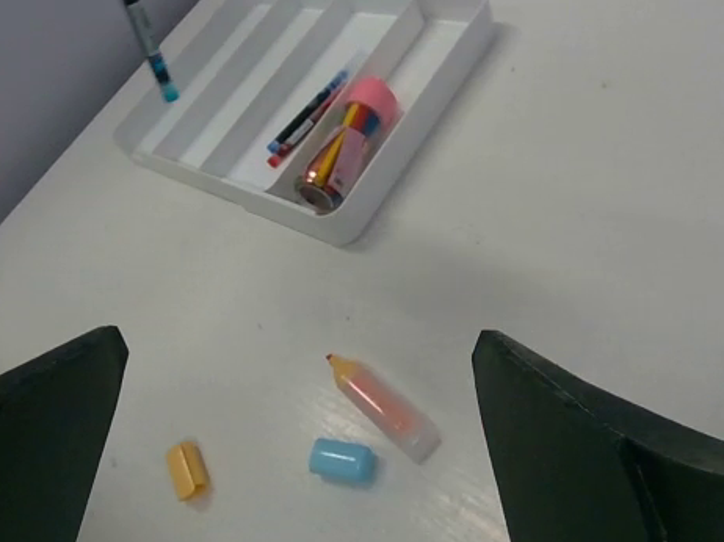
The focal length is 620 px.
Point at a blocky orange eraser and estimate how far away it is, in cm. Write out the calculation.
Pixel: (187, 469)
Edge pixels: (178, 443), (196, 498)
Apparent size = √((196 - 178)² + (498 - 443)²) = 58 px
True size ≈ 4.3 cm
Depth = focal length · true size / apparent size = 620 · 4.3 / 58 = 46.0 cm
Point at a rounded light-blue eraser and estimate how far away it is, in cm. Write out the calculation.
Pixel: (345, 459)
Edge pixels: (311, 456), (377, 469)
Apparent size = √((377 - 311)² + (469 - 456)²) = 67 px
True size ≈ 4.4 cm
Depth = focal length · true size / apparent size = 620 · 4.4 / 67 = 40.7 cm
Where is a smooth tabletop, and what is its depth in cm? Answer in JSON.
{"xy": [682, 177], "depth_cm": 42.3}
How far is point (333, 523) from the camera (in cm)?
39.6
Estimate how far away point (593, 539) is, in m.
0.085
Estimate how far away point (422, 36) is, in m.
0.610
